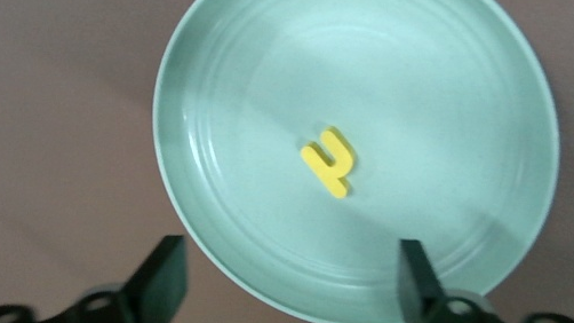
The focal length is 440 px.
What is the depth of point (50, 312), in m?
0.337
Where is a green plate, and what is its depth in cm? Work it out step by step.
Pixel: (358, 37)
Edge pixels: (174, 204), (535, 56)
Apparent size = sqrt((535 - 174)**2 + (204 - 56)**2) = 390 px
Physical size ~ 19.7 cm
Depth = focal length * physical size / apparent size = 440 * 19.7 / 390 = 22.2 cm
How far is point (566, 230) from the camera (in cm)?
22.3
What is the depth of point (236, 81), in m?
0.244
